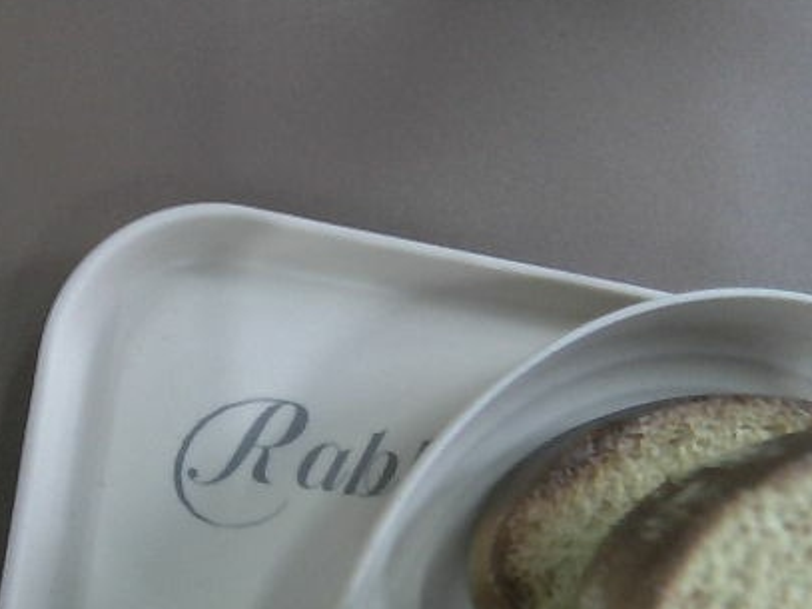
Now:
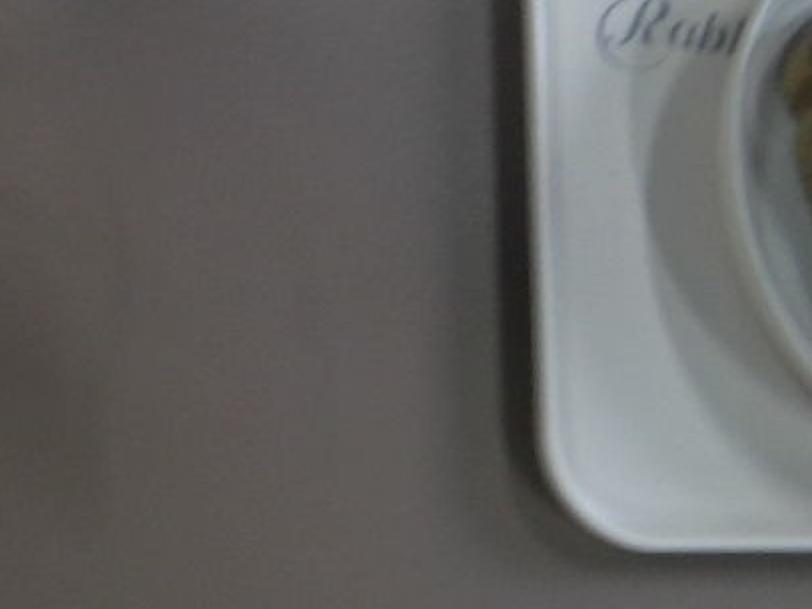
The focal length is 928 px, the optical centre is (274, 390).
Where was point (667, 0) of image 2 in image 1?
[304, 410]
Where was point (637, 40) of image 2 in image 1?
[243, 476]
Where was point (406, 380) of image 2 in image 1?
out of view
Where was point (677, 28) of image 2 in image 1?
[314, 457]
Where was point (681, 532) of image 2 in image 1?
out of view
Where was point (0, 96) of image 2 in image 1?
out of view
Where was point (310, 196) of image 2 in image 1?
out of view
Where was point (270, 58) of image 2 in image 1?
out of view
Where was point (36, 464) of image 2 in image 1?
out of view
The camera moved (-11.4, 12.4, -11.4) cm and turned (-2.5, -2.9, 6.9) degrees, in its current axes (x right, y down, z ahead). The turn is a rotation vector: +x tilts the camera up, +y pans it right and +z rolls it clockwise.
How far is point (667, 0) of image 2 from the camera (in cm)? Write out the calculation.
In image 1: (304, 410)
Lens distortion: small
With the camera's turn undone = (304, 410) rotated by (2.5, 2.9, -6.9) degrees = (351, 363)
Shift in y = 363 - 0 = 363 px
Pixels from centre = 363 - 390 = -27 px
Depth = (focal length · move down - pixels from centre · move ahead) / shift = (928 · 12.4 - (-27) · (-11.4)) / 363 = (11507.2 - 307.8) / 363 = 11199.4 / 363 = 30.9 cm
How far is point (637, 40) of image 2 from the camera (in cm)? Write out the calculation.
In image 1: (243, 476)
Lens distortion: small
With the camera's turn undone = (243, 476) rotated by (2.5, 2.9, -6.9) degrees = (298, 436)
Shift in y = 436 - 40 = 396 px
Pixels from centre = 436 - 390 = 46 px
Depth = (focal length · move down - pixels from centre · move ahead) / shift = (928 · 12.4 - 46 · (-11.4)) / 396 = (11507.2 - (-524.4)) / 396 = 12031.6 / 396 = 30.4 cm
